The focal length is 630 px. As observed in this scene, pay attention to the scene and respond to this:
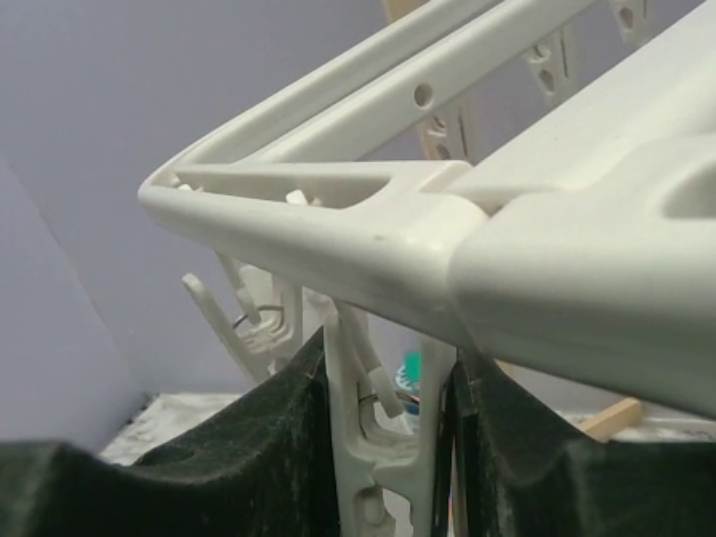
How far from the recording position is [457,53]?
16.0 cm

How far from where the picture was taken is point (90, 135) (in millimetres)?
736

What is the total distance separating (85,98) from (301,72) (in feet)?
0.917

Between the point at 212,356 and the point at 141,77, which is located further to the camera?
the point at 212,356

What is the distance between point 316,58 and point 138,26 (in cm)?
19.3

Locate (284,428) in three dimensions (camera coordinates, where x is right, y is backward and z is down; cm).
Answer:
(-1.0, -8.5, 2.1)

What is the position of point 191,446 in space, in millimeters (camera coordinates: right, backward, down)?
(-20, -79, 22)

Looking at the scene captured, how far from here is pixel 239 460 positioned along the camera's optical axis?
7.1 centimetres

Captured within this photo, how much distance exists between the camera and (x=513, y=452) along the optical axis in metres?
0.071

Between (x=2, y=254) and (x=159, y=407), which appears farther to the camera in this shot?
(x=159, y=407)

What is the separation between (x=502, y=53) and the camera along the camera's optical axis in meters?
0.163

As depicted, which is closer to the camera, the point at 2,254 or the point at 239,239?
the point at 239,239

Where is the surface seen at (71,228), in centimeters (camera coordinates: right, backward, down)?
(-36.7, -84.7, -5.2)

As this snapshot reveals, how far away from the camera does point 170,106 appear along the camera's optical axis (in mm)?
661

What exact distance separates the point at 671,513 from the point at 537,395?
666mm

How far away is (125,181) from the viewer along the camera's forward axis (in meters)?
0.754

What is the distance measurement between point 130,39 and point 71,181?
23.7cm

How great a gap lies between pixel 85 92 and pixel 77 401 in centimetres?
42.8

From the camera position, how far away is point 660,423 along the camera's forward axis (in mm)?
588

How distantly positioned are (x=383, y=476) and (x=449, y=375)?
0.022 meters

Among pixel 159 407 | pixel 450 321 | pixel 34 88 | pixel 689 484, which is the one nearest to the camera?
pixel 689 484

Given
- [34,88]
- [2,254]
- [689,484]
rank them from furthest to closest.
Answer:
[2,254] > [34,88] > [689,484]

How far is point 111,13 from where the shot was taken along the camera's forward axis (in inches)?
24.67
